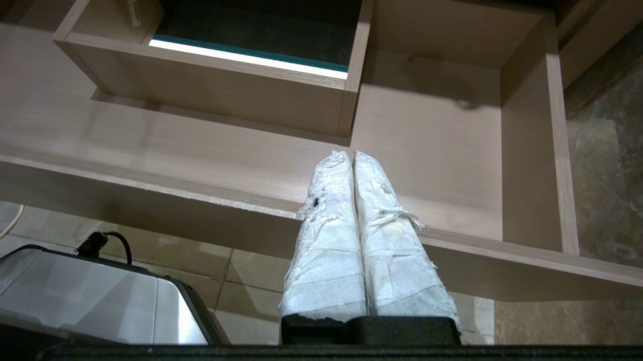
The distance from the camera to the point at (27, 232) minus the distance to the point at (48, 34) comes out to 4.6 inches.
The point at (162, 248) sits 27.7 inches from the camera.
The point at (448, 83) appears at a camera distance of 22.5 inches.
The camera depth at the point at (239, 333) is 25.3 inches.
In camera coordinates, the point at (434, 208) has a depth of 19.1 inches.
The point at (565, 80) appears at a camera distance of 21.3 inches.
